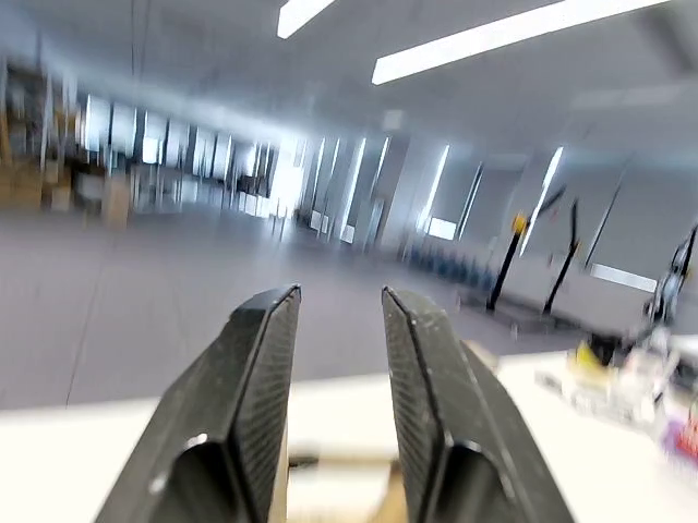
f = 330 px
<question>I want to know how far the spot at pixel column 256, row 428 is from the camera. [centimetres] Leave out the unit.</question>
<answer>6.0</answer>
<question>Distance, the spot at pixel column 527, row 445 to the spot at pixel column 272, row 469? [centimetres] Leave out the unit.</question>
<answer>4.8</answer>
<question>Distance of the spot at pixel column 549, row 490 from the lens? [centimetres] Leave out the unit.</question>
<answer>5.0</answer>
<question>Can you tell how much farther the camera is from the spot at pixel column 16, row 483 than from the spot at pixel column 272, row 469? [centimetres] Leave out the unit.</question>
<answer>23.0</answer>
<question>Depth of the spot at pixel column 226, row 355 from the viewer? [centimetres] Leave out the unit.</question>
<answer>6.3</answer>
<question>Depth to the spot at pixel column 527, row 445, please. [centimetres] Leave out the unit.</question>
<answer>5.5</answer>
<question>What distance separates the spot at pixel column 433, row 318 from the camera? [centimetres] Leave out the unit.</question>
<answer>7.1</answer>
